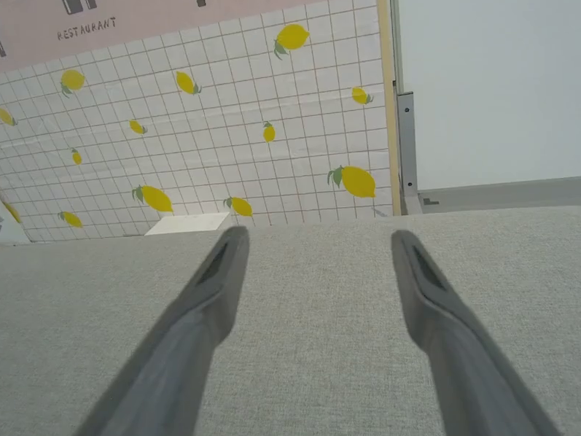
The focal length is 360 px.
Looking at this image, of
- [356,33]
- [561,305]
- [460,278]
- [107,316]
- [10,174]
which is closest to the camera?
[561,305]

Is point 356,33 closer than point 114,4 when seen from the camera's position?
Yes

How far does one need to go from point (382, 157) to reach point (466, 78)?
291 millimetres

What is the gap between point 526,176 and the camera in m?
0.89

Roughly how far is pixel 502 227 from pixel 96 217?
1.06 m

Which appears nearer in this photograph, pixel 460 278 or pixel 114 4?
pixel 460 278

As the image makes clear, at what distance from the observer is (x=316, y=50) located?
0.70 meters

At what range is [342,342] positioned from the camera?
0.26 meters

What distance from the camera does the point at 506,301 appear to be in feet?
0.86

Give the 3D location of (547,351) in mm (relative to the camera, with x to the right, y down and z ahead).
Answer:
(164, 86, 222)

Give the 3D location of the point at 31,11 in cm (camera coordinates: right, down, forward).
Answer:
(-58.5, -46.7, 79.9)

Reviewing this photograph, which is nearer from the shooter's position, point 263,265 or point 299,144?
point 263,265

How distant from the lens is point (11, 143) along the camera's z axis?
99.8 cm

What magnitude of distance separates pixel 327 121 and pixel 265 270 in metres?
0.51

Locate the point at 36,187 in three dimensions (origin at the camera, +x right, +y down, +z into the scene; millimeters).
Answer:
(-736, -90, 1060)

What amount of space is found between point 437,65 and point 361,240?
2.135 ft

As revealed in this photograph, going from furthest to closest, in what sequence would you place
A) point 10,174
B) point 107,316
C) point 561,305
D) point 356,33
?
point 10,174 > point 356,33 > point 107,316 > point 561,305

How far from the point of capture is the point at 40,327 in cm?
33.9

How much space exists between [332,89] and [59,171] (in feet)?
2.60

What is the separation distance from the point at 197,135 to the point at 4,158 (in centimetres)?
62.0

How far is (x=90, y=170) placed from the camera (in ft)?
3.24

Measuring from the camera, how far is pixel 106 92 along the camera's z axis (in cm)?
85.7

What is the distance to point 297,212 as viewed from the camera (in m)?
0.90
